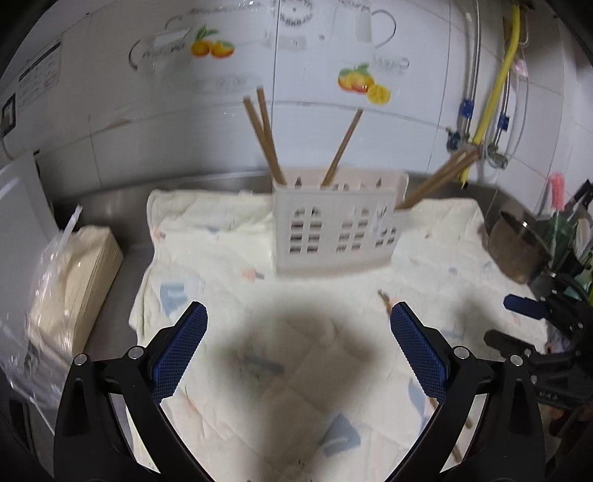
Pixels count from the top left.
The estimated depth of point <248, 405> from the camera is 17.9 centimeters.
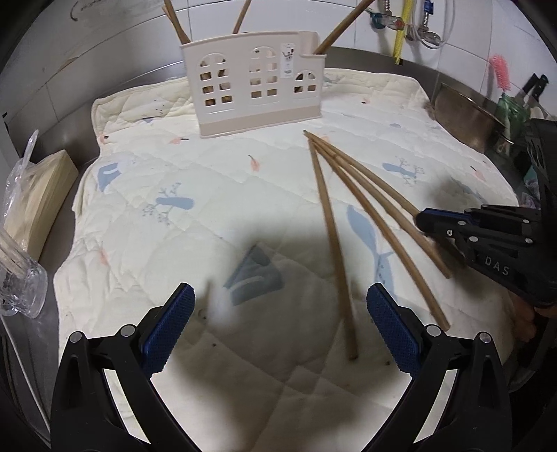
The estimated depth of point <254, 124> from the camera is 28.0 centimeters.
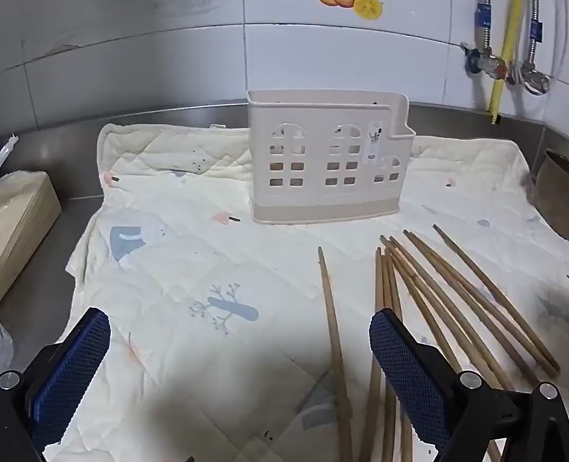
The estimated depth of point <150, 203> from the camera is 37.9 centimeters.
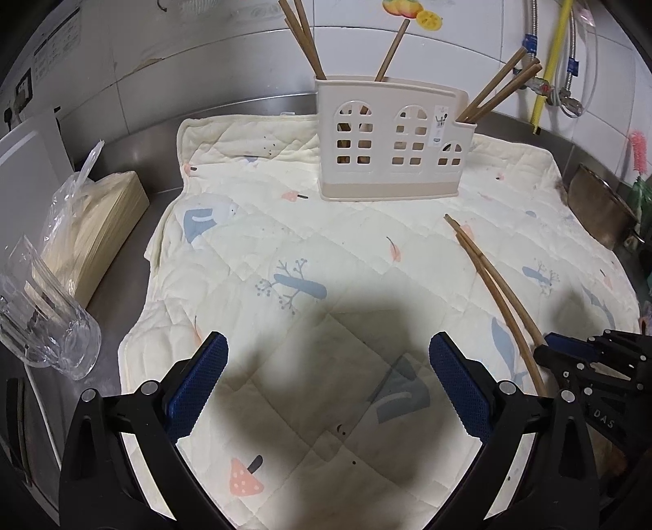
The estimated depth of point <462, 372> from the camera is 7.6 centimeters.
